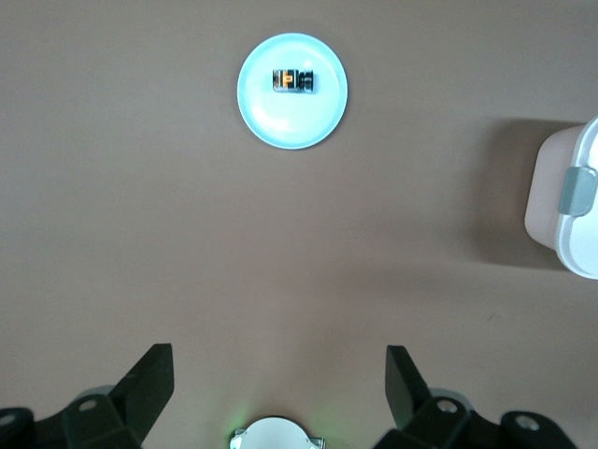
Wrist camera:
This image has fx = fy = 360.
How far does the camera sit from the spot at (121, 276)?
It's roughly 69.8 cm from the lens.
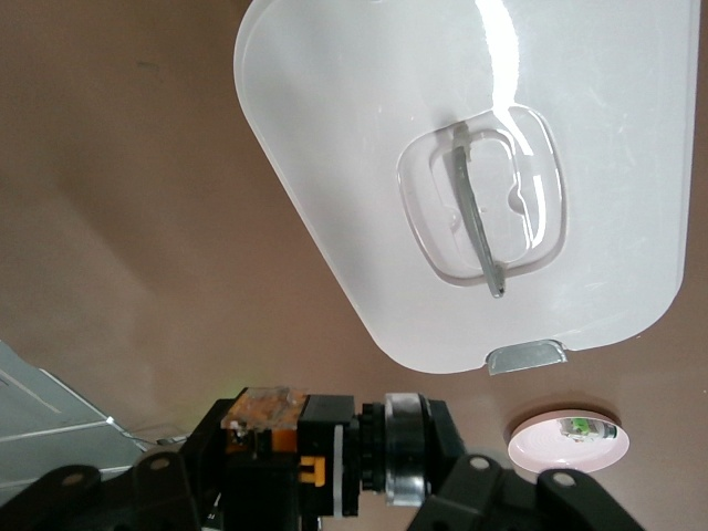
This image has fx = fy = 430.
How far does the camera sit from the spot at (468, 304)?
It's roughly 33.4 cm from the lens.
